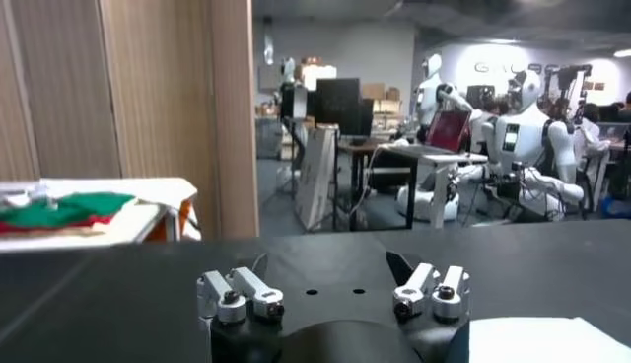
Relative to the camera, point <491, 141> sits at a depth of 2.06 metres.
As the crow flies, point <534, 111> to point <105, 222> is 2.15 metres.
From the lens, point <105, 222> is about 0.72 metres away.
The estimated distance from point <491, 141> to point <556, 171> is 0.42 metres.
The scene depth at point <350, 94> is 2.31 metres.
